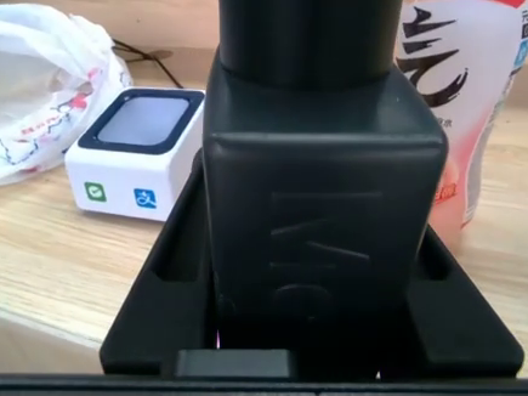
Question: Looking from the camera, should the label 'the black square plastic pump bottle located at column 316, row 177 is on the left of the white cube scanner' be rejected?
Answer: Yes.

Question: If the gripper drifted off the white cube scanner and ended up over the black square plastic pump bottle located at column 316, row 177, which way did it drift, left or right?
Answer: Right.

